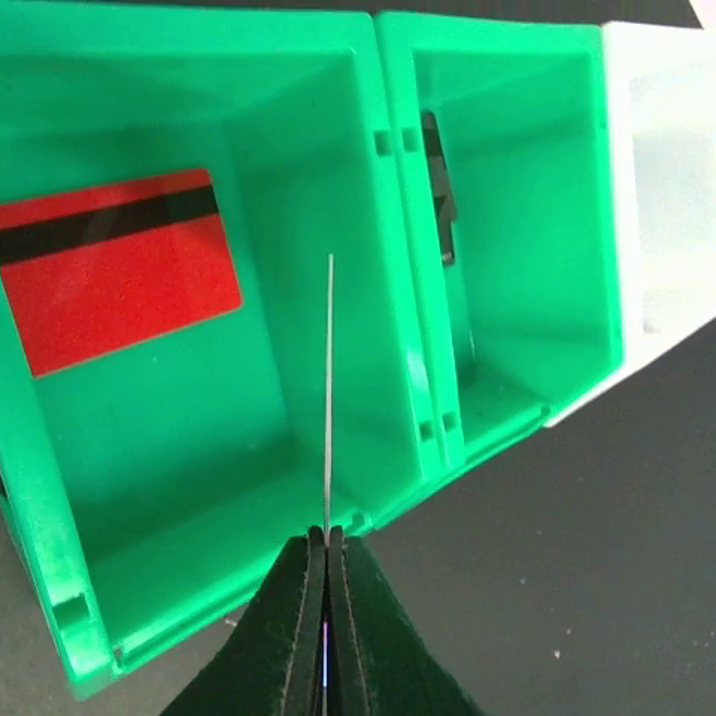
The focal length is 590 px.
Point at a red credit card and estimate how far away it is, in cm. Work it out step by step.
Location: (109, 267)
Opposite edges: (92, 187), (141, 341)
Size in the image = √((141 - 92)² + (341 - 187)²) = 162 px
True size ≈ 5.4 cm
Distance = focal length × true size / size in the image = 590 × 5.4 / 162 = 19.7 cm
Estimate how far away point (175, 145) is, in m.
0.210
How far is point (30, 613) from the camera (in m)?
0.197
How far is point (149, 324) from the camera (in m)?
0.209
